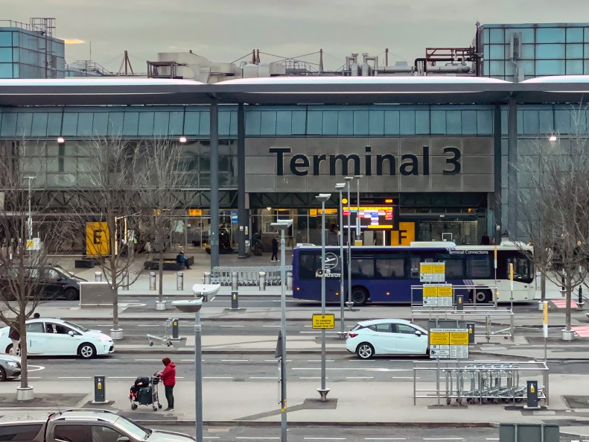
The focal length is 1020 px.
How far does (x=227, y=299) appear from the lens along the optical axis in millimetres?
55731

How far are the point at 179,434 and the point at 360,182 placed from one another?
53.4 metres

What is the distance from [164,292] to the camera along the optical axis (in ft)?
194

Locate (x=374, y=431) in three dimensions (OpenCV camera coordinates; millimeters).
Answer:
(2018, 5337, 25710)

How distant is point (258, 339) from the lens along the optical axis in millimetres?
40909

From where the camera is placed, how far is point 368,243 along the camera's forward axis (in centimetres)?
7579

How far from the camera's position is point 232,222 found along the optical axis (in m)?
77.1

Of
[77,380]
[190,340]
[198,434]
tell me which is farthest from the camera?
[190,340]

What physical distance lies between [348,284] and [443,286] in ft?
32.7

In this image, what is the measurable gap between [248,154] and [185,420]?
48131mm

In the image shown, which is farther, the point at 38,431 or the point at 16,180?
the point at 16,180

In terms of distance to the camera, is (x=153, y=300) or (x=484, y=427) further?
(x=153, y=300)

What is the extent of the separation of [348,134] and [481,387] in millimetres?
46525

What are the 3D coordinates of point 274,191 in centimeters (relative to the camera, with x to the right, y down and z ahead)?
(-146, -216, 7395)

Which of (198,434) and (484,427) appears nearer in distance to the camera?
(198,434)

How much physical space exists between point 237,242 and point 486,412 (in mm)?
48426

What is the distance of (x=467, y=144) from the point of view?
73150mm

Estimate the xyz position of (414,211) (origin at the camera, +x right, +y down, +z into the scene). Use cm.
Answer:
(893, -72, 7586)

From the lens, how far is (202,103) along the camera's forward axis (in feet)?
233

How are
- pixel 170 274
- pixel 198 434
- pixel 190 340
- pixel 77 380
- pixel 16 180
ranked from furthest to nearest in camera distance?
pixel 170 274 → pixel 16 180 → pixel 190 340 → pixel 77 380 → pixel 198 434

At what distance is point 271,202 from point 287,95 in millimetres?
10641

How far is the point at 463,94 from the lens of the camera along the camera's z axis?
2605 inches

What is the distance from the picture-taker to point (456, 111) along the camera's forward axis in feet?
241
